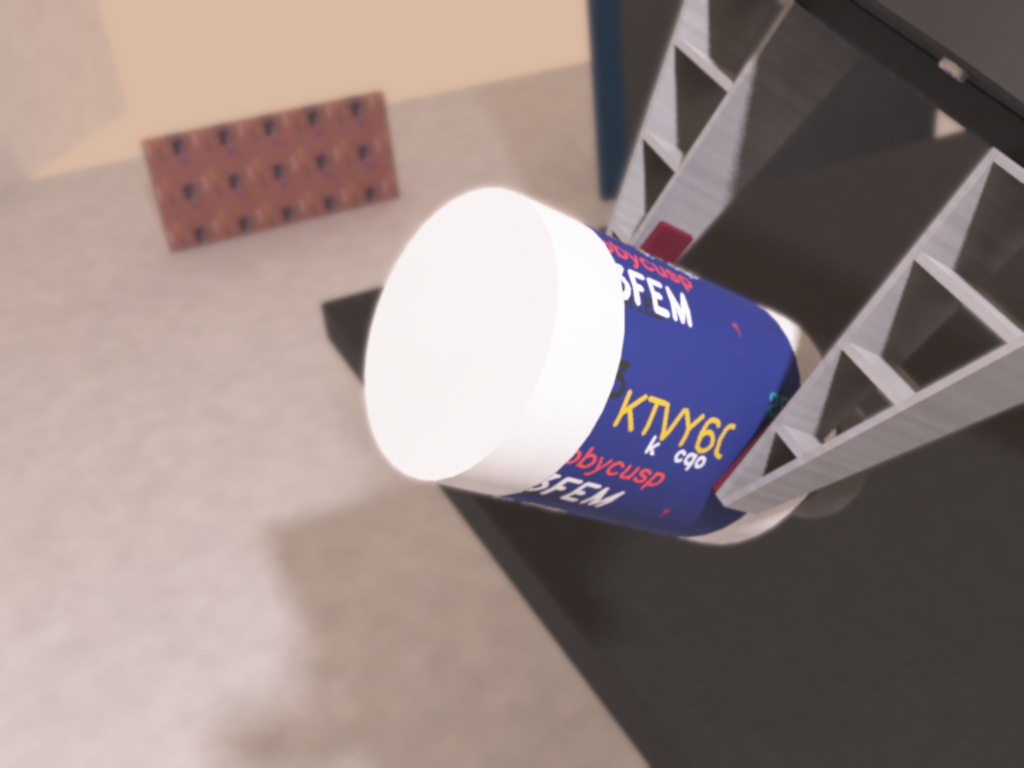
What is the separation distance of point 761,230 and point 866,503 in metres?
0.330

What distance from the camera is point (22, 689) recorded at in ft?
5.535

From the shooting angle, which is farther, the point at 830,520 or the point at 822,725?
the point at 830,520

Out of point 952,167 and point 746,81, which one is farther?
point 952,167

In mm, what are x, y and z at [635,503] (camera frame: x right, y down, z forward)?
(22, 22, 199)

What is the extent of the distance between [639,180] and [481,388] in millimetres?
80

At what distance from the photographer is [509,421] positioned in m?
0.172

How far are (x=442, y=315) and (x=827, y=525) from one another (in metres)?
0.333

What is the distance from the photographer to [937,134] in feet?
11.574

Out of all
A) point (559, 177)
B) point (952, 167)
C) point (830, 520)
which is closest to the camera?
point (830, 520)

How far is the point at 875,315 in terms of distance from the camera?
0.182 meters

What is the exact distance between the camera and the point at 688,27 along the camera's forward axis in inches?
9.11

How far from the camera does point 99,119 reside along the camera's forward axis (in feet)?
15.322

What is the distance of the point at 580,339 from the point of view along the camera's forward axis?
0.173 m

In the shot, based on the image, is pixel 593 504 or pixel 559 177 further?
pixel 559 177

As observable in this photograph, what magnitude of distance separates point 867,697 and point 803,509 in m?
0.180

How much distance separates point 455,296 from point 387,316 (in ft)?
0.065

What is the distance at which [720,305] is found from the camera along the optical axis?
204 mm

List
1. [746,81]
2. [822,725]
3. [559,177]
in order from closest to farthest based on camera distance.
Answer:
1. [746,81]
2. [822,725]
3. [559,177]

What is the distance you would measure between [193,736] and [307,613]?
0.276m

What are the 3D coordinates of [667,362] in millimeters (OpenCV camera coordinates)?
(26, -4, 186)

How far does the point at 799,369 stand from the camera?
21.3 centimetres

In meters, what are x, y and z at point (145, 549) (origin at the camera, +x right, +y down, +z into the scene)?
(-0.654, 0.296, 1.975)
